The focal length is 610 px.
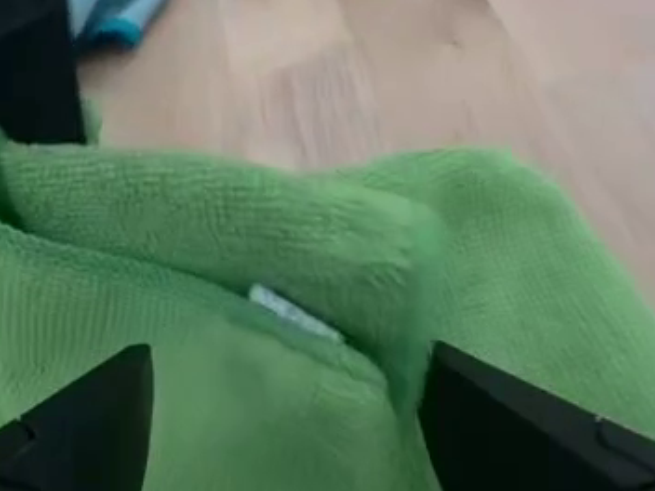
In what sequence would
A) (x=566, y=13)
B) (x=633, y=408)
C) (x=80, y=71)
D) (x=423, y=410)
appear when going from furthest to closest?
(x=80, y=71)
(x=566, y=13)
(x=633, y=408)
(x=423, y=410)

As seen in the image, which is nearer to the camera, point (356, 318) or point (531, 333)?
point (356, 318)

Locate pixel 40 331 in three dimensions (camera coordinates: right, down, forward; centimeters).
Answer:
(-6.0, 1.8, 11.7)

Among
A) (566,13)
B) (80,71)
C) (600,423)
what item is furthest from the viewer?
(80,71)

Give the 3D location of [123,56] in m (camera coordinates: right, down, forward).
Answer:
(-0.089, -0.083, 0.253)

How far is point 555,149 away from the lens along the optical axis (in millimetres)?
185

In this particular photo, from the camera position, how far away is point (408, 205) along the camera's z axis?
0.352ft

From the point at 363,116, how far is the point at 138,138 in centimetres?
8.4

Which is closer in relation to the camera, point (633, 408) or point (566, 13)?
point (633, 408)

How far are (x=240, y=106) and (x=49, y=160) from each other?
11.3 centimetres

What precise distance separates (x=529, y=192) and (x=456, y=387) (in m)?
0.08

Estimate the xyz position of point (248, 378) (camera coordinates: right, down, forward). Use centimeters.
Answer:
(-1.6, 2.6, 11.4)

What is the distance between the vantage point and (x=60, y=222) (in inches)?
4.54

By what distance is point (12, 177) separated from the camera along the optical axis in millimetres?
116

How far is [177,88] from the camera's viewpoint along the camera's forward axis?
0.23 meters

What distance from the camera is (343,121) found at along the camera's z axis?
0.21 metres

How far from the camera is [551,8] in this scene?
21.9cm

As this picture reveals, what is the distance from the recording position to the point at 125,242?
4.50 inches

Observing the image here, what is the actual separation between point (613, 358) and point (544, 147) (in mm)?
72

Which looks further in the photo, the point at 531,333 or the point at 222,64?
the point at 222,64

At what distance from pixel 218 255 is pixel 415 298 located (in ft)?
0.12

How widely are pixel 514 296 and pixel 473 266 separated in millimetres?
12

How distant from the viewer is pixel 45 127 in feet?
0.41
